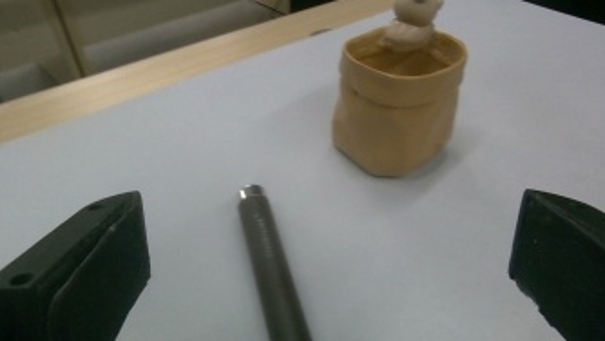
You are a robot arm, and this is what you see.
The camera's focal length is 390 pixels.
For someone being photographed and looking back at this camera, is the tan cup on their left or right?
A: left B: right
A: left
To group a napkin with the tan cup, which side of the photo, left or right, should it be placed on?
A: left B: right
B: right
